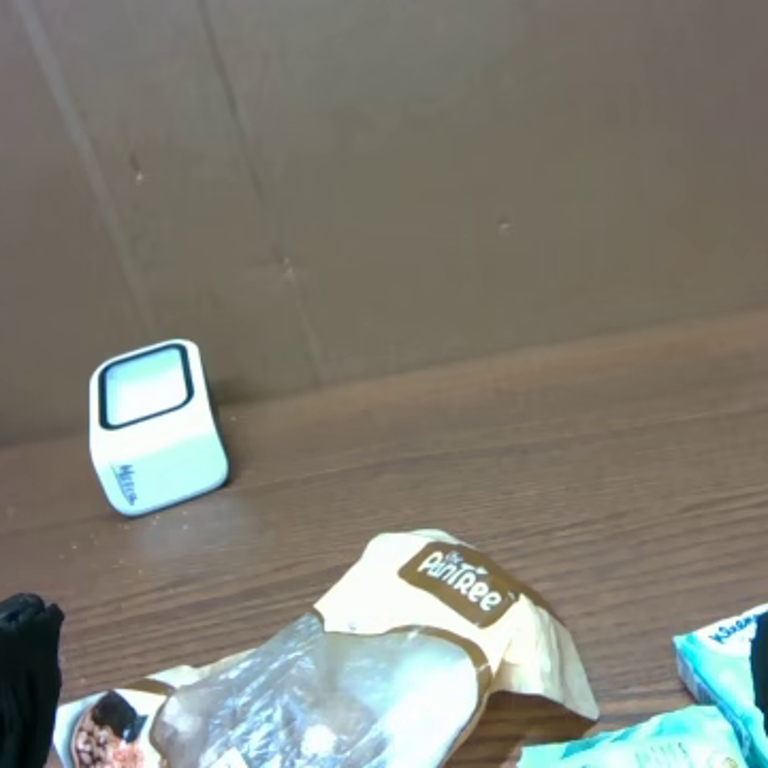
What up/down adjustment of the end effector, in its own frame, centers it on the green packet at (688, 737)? Move 13.7 cm down.
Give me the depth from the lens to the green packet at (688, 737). It's roughly 23.5 cm from the lens.
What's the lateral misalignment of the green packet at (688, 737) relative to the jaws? 9.0 cm right.
